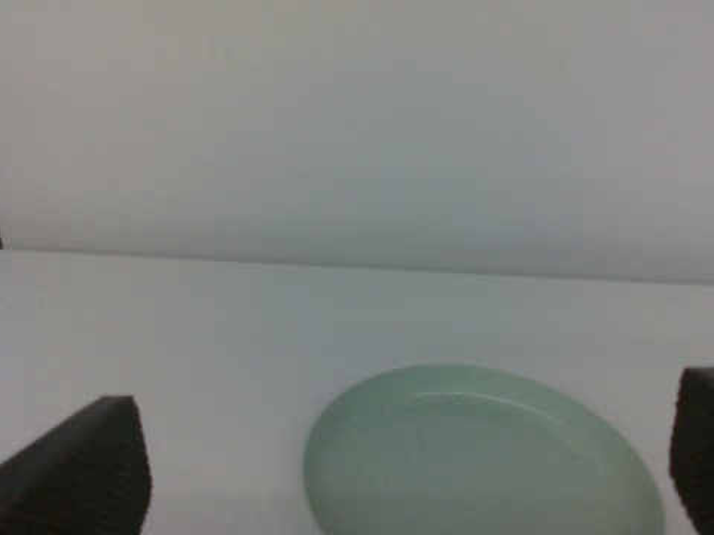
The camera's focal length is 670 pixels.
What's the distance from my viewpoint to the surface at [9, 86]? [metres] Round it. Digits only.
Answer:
0.55
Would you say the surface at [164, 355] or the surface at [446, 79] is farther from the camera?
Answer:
surface at [446, 79]
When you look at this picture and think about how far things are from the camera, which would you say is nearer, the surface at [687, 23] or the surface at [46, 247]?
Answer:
surface at [687, 23]
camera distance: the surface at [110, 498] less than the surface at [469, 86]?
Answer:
yes
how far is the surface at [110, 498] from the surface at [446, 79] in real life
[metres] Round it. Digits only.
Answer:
0.50
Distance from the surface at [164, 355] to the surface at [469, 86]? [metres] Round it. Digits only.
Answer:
0.32
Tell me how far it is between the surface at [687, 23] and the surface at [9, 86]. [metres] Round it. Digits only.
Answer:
0.54
